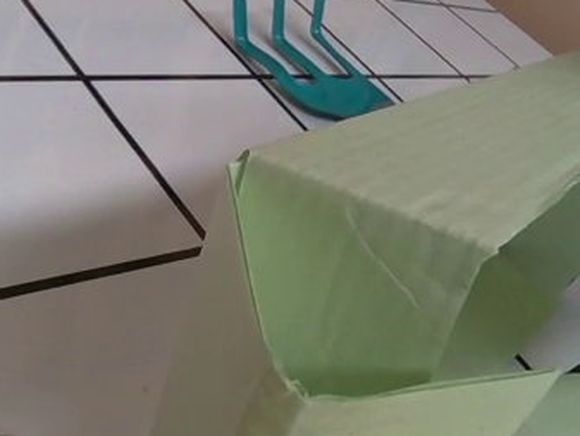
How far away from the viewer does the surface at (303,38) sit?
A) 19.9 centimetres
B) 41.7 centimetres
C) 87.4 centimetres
B
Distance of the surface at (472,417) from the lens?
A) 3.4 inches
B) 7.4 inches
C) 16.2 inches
A
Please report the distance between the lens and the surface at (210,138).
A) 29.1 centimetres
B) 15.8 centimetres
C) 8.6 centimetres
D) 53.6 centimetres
A
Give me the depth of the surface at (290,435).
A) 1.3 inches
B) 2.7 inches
B
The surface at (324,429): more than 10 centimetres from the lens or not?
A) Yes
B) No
B
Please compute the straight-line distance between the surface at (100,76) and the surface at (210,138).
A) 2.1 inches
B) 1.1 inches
A
